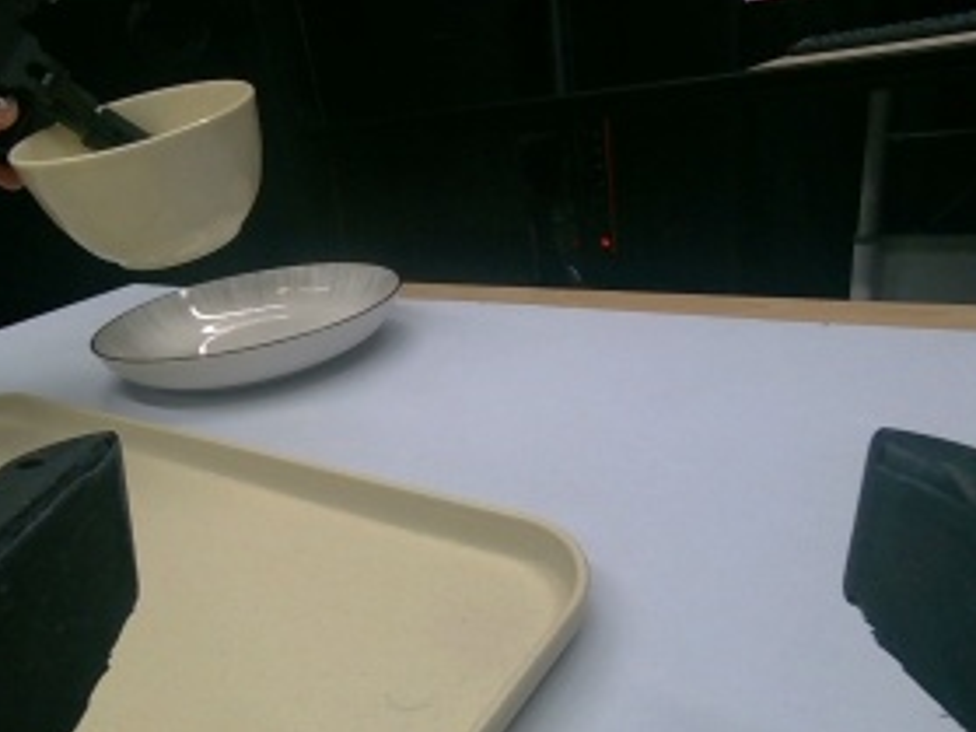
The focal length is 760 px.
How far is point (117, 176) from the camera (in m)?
0.35
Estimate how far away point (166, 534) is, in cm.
27.0
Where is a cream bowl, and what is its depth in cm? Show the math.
Location: (148, 201)
Endpoints: (45, 212), (260, 150)
Size in the image = √((260 − 45)² + (212 − 150)²) = 224 px
Physical size ≈ 10.9 cm
Distance = focal length × physical size ÷ size in the image = 760 × 10.9 ÷ 224 = 37.0 cm
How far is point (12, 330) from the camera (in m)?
0.61
